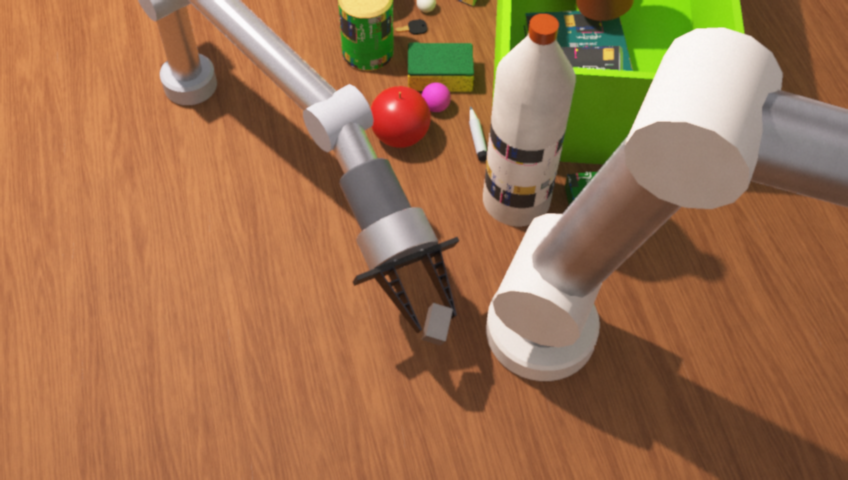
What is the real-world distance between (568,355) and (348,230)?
326 mm

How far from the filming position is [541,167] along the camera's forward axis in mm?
1176

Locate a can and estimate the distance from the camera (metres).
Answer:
(366, 33), 1.352 metres

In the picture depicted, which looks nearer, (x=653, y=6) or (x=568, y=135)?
(x=568, y=135)

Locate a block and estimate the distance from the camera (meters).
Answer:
(437,324), 1.086 meters

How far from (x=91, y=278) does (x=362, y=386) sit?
0.366 m

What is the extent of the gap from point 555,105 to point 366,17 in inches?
14.17

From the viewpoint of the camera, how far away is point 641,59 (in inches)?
56.46

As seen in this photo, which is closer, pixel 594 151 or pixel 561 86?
pixel 561 86

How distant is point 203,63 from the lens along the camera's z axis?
4.506 feet

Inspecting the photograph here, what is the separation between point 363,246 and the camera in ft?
3.604

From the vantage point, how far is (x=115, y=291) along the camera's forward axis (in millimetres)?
1211

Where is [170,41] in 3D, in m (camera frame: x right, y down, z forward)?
(-0.329, -0.258, 1.292)

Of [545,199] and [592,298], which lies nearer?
[592,298]

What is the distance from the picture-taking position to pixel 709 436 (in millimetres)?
1120

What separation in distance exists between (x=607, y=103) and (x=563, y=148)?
4.02 inches

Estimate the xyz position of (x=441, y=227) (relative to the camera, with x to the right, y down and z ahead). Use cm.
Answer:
(2.2, -1.6, 127.1)

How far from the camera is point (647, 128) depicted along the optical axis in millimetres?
764

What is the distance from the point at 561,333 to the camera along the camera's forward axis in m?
1.060
